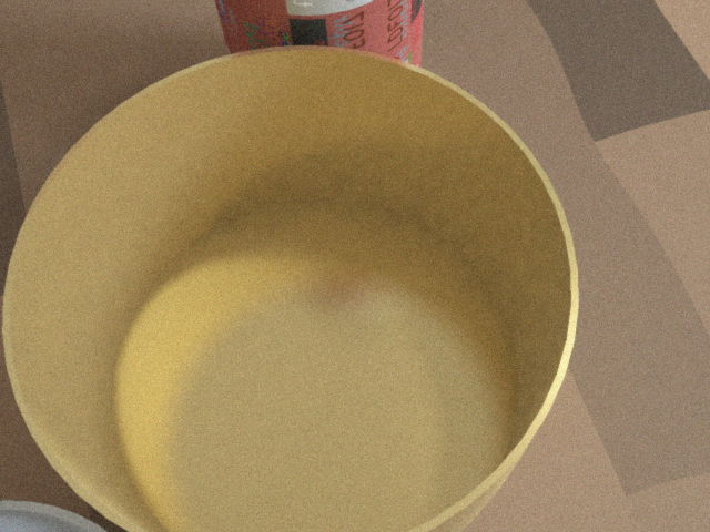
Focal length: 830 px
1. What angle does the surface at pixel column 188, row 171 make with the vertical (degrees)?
1
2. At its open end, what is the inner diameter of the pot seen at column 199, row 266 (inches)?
5.6
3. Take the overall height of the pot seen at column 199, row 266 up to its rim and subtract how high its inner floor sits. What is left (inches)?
3.2
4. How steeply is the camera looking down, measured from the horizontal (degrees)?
64
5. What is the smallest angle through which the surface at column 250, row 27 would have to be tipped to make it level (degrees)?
90
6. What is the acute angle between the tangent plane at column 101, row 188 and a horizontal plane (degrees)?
90
